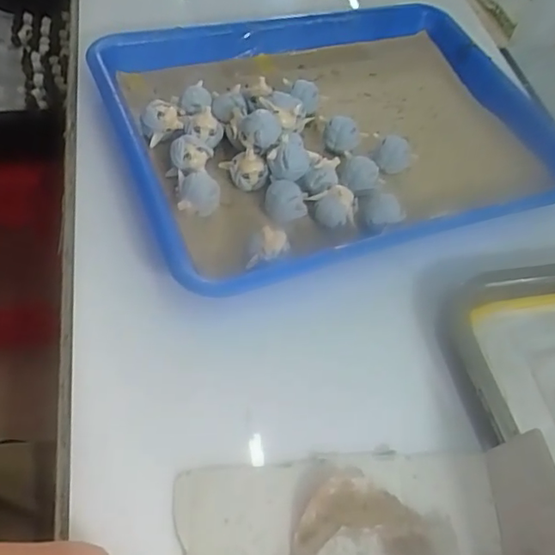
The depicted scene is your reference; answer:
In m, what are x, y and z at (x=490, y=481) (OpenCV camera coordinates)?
(0.112, 0.108, 0.290)

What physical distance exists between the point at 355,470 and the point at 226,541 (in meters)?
0.073

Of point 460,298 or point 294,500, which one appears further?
point 460,298

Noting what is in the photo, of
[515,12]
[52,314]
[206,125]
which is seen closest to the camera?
[206,125]

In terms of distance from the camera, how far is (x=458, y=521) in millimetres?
279

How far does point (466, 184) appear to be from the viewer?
1.378 feet

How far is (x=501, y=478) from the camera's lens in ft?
0.933

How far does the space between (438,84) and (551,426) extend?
13.48 inches

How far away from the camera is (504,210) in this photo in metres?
0.385

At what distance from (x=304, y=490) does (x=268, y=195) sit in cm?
18.5

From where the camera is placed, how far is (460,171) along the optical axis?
0.424 meters

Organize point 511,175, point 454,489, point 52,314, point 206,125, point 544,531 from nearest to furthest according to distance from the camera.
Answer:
point 544,531, point 454,489, point 206,125, point 511,175, point 52,314

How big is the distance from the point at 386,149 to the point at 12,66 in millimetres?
686

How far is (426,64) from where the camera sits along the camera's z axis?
0.518 meters

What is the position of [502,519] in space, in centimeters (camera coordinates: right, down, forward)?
(11.4, 12.3, 28.0)

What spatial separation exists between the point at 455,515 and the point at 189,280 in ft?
0.617

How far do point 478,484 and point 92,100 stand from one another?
34.5 cm

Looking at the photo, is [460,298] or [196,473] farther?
[460,298]

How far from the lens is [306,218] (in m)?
0.366

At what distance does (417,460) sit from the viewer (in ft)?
0.967

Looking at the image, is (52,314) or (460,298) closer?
(460,298)

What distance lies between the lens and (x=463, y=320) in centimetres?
34.3

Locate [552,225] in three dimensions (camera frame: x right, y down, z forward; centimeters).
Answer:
(19.9, -3.8, 39.8)
